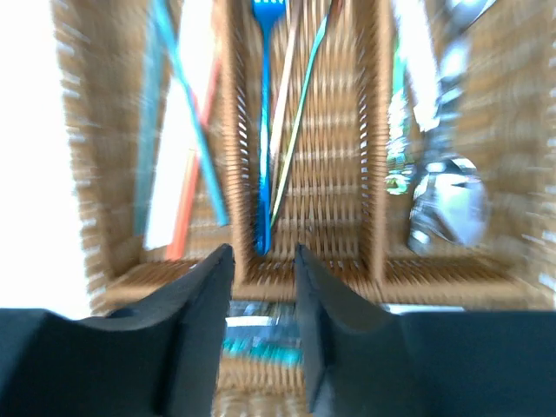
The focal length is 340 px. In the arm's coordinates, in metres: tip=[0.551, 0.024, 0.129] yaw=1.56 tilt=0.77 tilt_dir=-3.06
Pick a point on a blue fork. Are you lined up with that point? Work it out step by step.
Blue fork: pixel (265, 16)
Where the gripper would land if it went straight down: (284, 217)
Error right in the picture ≈ -0.014 m
Error up in the picture ≈ 0.143 m
Picture right, in the arm's axes = (cos(yaw), sin(yaw)) = (cos(1.56), sin(1.56)) = (0.011, 1.000)
Picture up, in the arm's axes = (-sin(yaw), cos(yaw)) = (-1.000, 0.011)
Move = error right × picture right + error up × picture up = -0.014 × (0.011, 1.000) + 0.143 × (-1.000, 0.011) = (-0.143, -0.012) m
Goal = tip + move = (0.551, 0.024) + (-0.143, -0.012) = (0.408, 0.012) m
Length of the move = √((-0.143)² + (-0.012)²) = 0.144 m
Lined up (within 0.02 m)? 0.144 ≥ 0.02, so no
